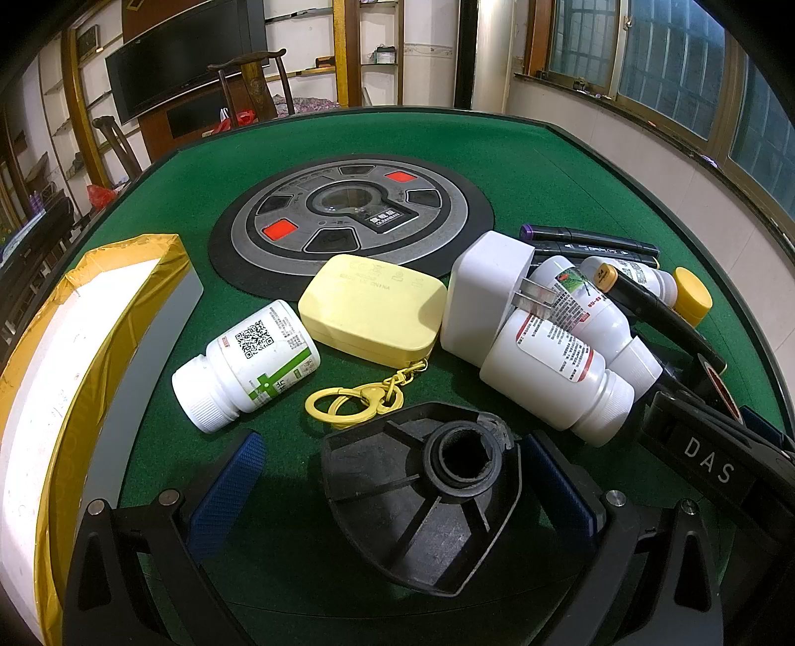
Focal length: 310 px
viewer distance to the white charger block at (x=487, y=274):
0.099 meters
true width of the yellow case at (x=373, y=310):
0.063 meters
